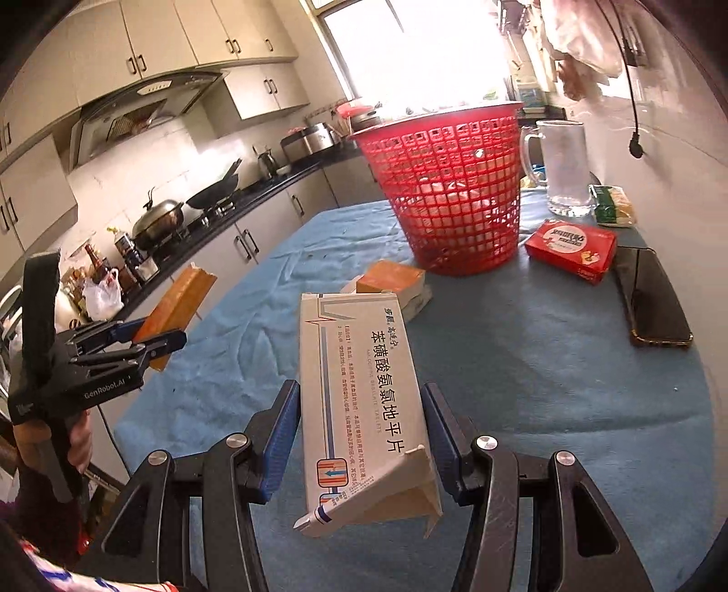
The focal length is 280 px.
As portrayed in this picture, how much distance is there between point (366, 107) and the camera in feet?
4.827

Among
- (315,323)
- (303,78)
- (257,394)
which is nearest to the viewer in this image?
(315,323)

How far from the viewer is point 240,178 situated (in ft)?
5.409

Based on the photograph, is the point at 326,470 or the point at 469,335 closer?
the point at 326,470

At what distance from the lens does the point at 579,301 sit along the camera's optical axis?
211 millimetres

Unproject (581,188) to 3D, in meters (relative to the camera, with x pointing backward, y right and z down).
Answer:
(-0.293, 0.340, -0.193)

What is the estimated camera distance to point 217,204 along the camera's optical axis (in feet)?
4.103

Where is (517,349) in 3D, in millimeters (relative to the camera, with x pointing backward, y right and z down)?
(-207, 133, 30)

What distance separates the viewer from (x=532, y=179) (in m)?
0.368

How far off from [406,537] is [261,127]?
2366 mm

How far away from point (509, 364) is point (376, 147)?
22.8 cm

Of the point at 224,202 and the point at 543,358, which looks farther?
the point at 224,202

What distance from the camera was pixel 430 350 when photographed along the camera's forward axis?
0.794 feet

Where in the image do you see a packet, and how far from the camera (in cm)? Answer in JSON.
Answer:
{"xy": [570, 243], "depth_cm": 24.3}

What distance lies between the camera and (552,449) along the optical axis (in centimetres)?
13.5

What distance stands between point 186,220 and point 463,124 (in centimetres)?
161.9

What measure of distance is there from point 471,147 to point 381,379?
8.30 inches

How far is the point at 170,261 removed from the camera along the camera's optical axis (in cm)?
89.8
